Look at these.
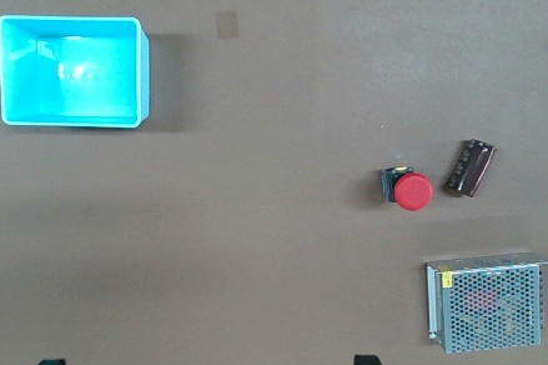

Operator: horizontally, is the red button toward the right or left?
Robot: right
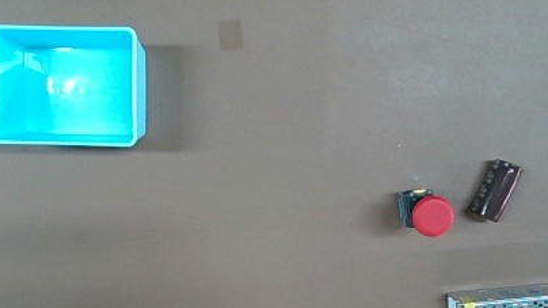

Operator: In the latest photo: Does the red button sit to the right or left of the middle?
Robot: right
